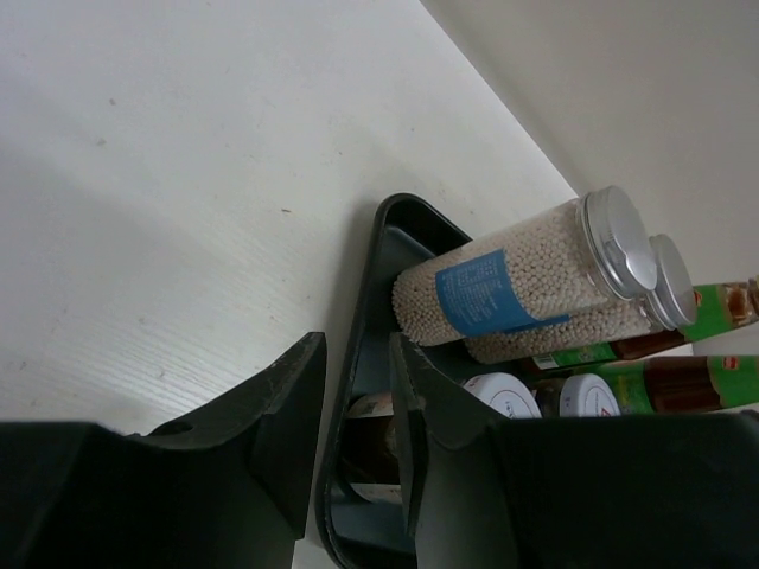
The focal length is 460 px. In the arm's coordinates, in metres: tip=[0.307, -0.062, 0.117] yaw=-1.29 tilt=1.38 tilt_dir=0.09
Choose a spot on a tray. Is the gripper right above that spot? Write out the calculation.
Tray: at (386, 219)
Going straight down, the gripper lands at: (210, 392)
Offset right in the picture ~ 0.105 m
Offset up in the picture ~ 0.134 m
Picture right, in the arm's axes = (cos(yaw), sin(yaw)) = (cos(-1.29), sin(-1.29)) = (0.277, -0.961)
Picture up, in the arm's axes = (-sin(yaw), cos(yaw)) = (0.961, 0.277)
Move = offset right * picture right + offset up * picture up = 0.105 * (0.277, -0.961) + 0.134 * (0.961, 0.277) = (0.158, -0.064) m
Goal = tip + move = (0.307, -0.062) + (0.158, -0.064) = (0.465, -0.126) m
Distance to move = sqrt(0.158**2 + (-0.064)**2) = 0.170 m
Lined up (within 0.02 m)? 0.170 >= 0.02, so no
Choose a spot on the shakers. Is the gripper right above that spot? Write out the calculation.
Shakers: at (510, 279)
Going straight down, the gripper lands at: (210, 392)
Offset right in the picture ~ 0.118 m
Offset up in the picture ~ 0.062 m
Picture right, in the arm's axes = (cos(yaw), sin(yaw)) = (cos(-1.29), sin(-1.29)) = (0.277, -0.961)
Picture up, in the arm's axes = (-sin(yaw), cos(yaw)) = (0.961, 0.277)
Move = offset right * picture right + offset up * picture up = 0.118 * (0.277, -0.961) + 0.062 * (0.961, 0.277) = (0.092, -0.096) m
Goal = tip + move = (0.307, -0.062) + (0.092, -0.096) = (0.399, -0.158) m
Distance to move = sqrt(0.092**2 + (-0.096)**2) = 0.133 m
Lined up (within 0.02 m)? 0.133 >= 0.02, so no
